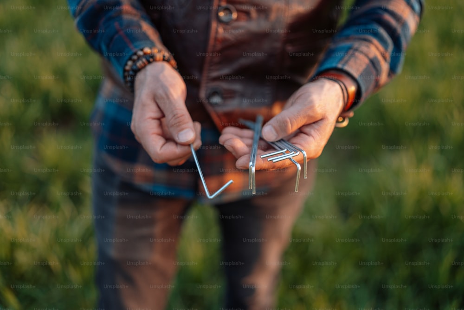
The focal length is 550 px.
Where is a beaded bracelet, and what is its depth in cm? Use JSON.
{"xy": [143, 62], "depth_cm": 87.4}
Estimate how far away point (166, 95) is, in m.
0.851
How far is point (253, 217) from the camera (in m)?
1.064
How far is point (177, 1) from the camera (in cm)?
89.2
